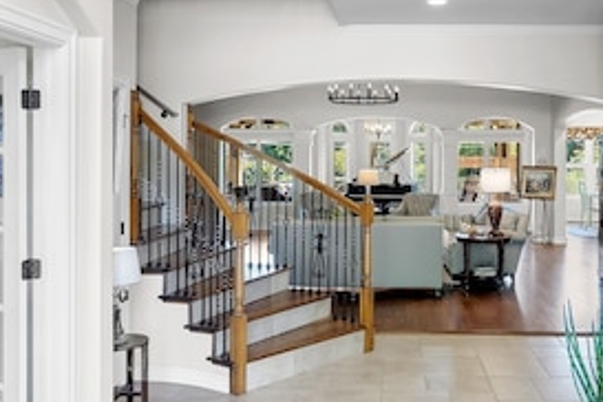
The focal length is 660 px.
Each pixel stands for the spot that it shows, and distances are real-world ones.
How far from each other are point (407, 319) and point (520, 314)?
1212mm

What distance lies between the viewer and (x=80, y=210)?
10.7 ft

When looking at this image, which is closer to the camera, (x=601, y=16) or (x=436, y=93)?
(x=601, y=16)

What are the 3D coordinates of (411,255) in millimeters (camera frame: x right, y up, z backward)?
(1266, -595, -7425)

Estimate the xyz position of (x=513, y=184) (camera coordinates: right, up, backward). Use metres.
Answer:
(4.13, 0.32, -12.44)

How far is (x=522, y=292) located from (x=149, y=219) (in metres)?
4.56

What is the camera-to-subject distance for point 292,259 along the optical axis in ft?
22.9

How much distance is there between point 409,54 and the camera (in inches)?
225

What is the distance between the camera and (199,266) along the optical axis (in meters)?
5.54

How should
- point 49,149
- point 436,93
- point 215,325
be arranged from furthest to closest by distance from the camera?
point 436,93 → point 215,325 → point 49,149

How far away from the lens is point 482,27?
5.57 metres

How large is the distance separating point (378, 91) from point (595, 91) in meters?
6.37

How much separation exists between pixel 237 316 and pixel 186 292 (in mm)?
510

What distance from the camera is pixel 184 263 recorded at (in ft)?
17.4

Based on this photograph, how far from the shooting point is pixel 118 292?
4306mm

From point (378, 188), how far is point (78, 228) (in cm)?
995

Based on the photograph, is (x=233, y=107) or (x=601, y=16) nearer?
(x=601, y=16)

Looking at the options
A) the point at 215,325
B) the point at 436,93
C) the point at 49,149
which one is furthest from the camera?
the point at 436,93

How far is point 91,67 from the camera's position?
327 cm

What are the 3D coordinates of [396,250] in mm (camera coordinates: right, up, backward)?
(1092, -544, -7437)

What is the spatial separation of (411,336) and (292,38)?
288 cm

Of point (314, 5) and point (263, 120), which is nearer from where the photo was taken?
point (314, 5)

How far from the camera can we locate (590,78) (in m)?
5.50
